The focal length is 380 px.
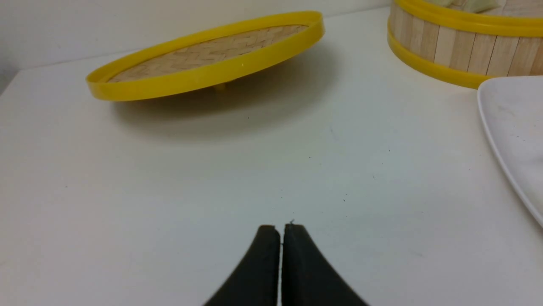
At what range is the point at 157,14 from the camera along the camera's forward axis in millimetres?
530

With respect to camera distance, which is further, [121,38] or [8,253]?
[121,38]

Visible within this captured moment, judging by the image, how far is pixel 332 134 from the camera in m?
0.36

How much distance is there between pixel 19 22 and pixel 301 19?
0.38 m

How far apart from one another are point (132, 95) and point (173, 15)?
10.10 inches

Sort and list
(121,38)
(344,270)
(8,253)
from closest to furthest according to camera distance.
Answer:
(344,270), (8,253), (121,38)

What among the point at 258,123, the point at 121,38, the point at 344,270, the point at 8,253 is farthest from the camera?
the point at 121,38

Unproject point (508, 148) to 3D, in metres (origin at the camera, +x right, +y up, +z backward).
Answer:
(0.190, 0.008, -0.311)

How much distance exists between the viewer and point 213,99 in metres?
0.43

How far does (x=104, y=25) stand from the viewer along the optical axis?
0.53 meters

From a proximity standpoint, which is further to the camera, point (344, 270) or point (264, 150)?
point (264, 150)

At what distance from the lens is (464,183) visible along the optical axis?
0.983 feet

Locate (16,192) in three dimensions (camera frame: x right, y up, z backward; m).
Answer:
(-0.237, -0.032, -0.355)

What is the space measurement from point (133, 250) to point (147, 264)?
0.80 inches

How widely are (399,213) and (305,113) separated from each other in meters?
0.15

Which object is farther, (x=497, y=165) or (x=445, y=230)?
(x=497, y=165)

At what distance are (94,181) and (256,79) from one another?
0.21 meters

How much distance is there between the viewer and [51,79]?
1.730ft

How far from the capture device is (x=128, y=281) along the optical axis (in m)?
0.27

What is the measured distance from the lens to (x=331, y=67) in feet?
1.50

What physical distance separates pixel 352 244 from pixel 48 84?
0.46 m

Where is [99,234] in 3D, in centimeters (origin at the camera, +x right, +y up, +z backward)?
(-13.8, -6.1, -30.5)

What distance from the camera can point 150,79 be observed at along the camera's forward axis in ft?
1.02
